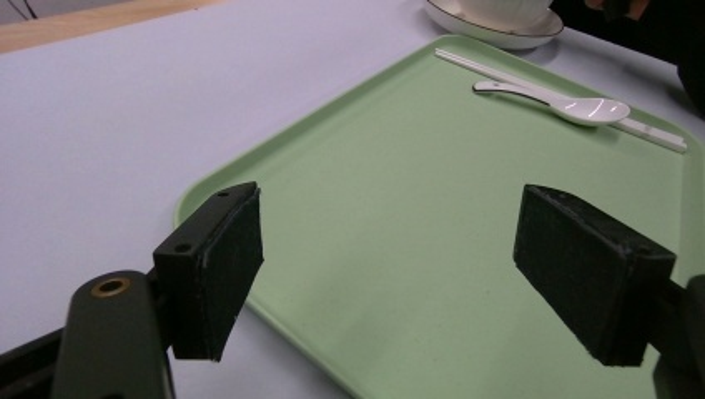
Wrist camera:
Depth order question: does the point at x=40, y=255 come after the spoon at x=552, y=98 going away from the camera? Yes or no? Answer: No
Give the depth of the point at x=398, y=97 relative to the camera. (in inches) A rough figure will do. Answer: That's 13 inches.
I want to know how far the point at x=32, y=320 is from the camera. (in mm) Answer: 161 millimeters from the camera.
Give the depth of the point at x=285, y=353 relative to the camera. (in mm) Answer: 165 millimeters, roughly.
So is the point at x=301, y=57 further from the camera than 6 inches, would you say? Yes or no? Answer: Yes
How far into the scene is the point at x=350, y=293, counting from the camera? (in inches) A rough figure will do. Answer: 7 inches or so.
